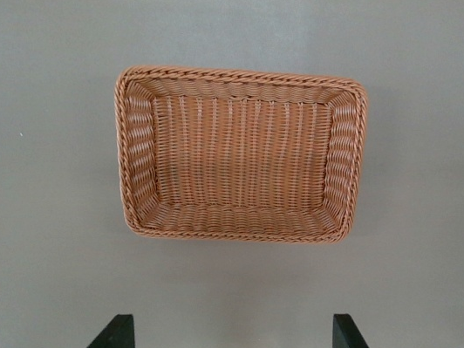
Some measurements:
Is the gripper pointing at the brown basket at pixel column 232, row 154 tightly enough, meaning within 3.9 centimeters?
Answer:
No.
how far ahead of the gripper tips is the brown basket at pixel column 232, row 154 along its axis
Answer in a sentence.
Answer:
The gripper's remaining advance to be level with the brown basket at pixel column 232, row 154 is 379 millimeters.
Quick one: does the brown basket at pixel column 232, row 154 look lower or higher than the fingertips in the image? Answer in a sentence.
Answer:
In the image, the brown basket at pixel column 232, row 154 appears higher than the fingertips.
